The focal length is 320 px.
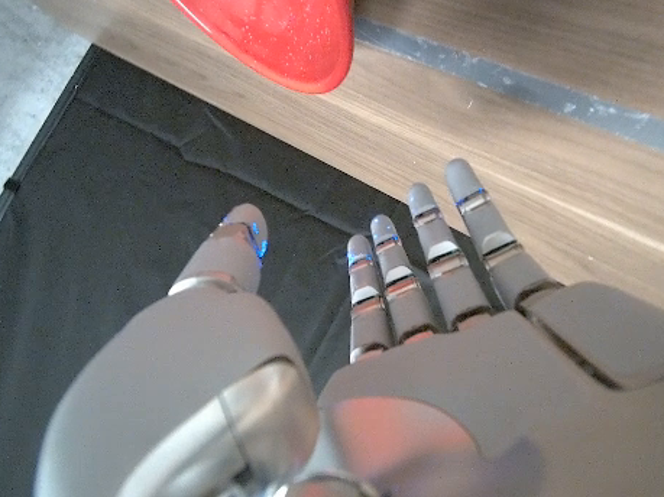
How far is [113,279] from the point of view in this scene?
60.1 centimetres

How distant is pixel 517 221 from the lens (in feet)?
1.011

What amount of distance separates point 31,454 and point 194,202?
0.438 m

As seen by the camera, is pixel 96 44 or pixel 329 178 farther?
pixel 96 44

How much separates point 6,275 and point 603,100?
0.959 metres

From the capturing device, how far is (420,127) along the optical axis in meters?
0.276

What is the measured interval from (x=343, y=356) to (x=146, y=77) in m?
0.669

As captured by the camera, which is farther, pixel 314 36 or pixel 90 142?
pixel 90 142

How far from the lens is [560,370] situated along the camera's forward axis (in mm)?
55

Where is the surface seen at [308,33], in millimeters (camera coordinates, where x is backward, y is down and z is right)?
(-195, -115, -12)

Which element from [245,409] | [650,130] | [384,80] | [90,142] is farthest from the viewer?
[90,142]

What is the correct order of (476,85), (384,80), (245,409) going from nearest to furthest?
(245,409)
(476,85)
(384,80)

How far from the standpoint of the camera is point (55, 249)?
2.239 ft

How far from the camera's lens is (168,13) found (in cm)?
39.3

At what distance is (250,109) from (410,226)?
0.941 ft

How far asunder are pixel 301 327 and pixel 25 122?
0.792 m

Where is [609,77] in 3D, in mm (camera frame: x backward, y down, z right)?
(-143, -76, 135)

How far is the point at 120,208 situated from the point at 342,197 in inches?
16.88

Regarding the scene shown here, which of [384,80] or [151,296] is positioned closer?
[384,80]

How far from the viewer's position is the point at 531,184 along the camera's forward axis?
245 millimetres

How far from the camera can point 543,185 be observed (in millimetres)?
238

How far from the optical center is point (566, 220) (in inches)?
10.08

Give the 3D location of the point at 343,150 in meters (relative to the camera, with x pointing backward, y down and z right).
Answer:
(-0.424, -0.116, 0.018)
